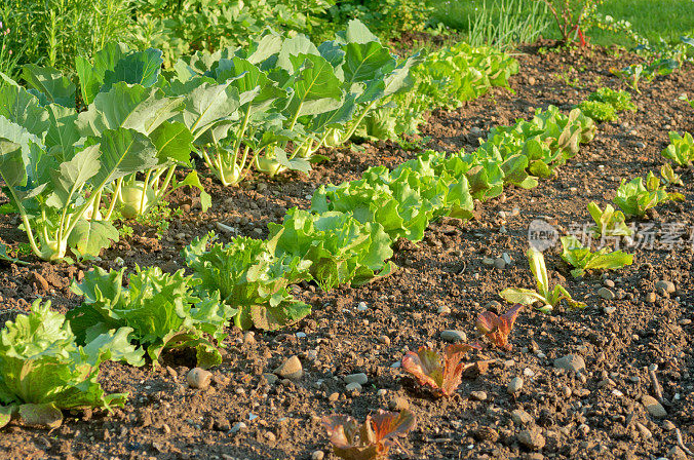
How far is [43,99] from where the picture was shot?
3.55m

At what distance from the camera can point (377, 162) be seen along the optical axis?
184 inches

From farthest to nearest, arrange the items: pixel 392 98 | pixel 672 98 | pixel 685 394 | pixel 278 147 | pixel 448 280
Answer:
pixel 672 98 → pixel 392 98 → pixel 278 147 → pixel 448 280 → pixel 685 394

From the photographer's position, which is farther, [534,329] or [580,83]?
[580,83]

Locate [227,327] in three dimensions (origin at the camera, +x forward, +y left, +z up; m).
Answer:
(2.88, 0.45, -0.36)

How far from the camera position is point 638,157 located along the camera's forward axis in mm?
5067

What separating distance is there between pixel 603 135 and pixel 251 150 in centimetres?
251

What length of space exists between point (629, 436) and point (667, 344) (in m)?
0.68

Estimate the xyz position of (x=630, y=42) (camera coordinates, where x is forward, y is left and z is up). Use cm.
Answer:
(784, -289, 191)

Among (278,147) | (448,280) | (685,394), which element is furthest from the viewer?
(278,147)

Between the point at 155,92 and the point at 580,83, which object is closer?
the point at 155,92

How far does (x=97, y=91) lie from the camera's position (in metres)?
3.57

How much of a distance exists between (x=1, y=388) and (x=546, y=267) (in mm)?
2362

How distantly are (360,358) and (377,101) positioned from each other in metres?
2.21

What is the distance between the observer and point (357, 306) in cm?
312

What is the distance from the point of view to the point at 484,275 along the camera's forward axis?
11.3ft

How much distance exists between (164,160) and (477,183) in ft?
5.61

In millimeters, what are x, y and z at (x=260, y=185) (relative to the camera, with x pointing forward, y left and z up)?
(4231, 477, 246)

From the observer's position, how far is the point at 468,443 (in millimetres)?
2342

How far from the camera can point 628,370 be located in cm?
277

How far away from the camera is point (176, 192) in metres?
4.05

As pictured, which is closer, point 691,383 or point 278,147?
point 691,383

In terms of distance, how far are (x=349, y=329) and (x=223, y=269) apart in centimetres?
53
